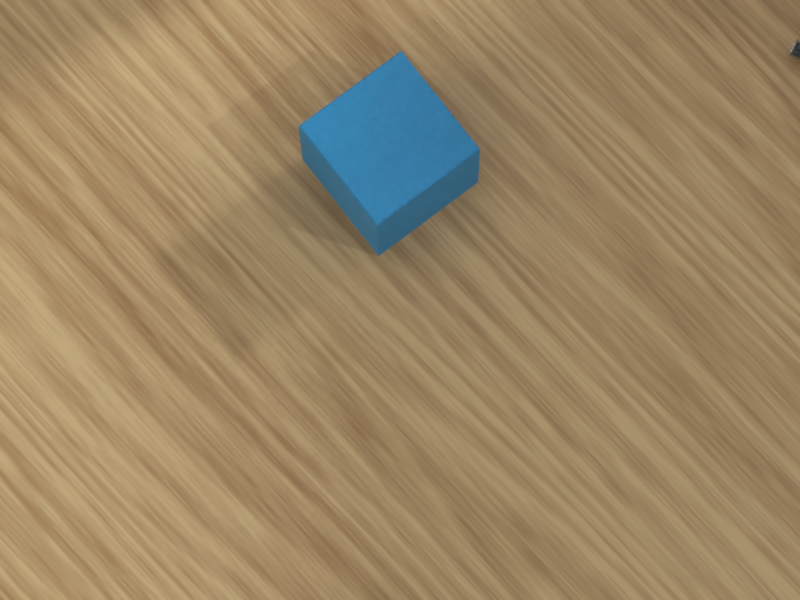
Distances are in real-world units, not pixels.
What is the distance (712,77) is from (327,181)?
0.324 ft

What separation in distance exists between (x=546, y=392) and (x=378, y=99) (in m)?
0.081

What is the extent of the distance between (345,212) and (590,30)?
7.6 cm

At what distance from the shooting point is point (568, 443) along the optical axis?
0.820 meters

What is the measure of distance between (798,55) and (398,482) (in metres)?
0.143

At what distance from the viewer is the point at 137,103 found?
2.755 ft

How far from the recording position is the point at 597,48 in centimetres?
84.2

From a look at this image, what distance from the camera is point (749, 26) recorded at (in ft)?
2.766

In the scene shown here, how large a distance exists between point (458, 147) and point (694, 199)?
0.065m

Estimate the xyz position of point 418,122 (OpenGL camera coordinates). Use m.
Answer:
(0.004, 0.042, -0.806)

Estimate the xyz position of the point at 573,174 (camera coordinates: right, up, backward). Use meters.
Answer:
(0.042, 0.031, -0.835)

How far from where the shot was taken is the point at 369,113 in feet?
2.648

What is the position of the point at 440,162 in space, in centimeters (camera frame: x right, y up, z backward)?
(0.9, 3.2, -80.4)

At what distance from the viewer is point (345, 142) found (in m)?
0.805

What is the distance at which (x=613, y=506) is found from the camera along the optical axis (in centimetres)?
81.6

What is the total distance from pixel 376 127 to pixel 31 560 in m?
0.131

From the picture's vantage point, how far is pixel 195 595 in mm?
812

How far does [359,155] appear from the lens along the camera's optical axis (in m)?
0.805
